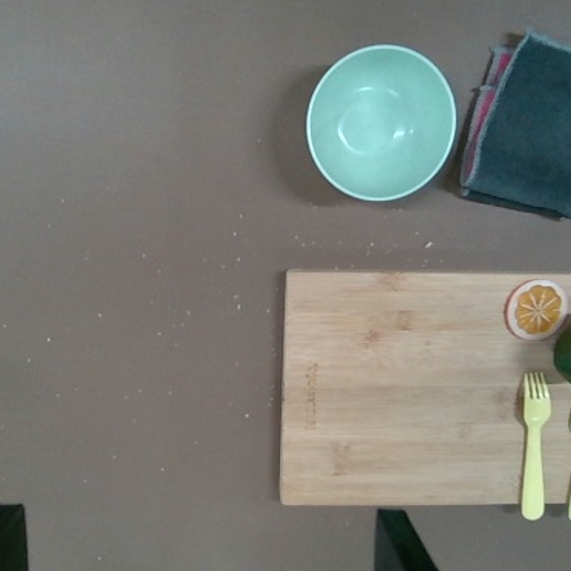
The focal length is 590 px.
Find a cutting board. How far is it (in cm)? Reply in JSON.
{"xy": [403, 362], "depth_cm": 55.7}
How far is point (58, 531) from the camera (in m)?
0.613
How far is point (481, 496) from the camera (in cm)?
59.3
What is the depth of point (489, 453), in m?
0.581
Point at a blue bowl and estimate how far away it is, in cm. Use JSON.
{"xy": [383, 106], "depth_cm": 50.0}
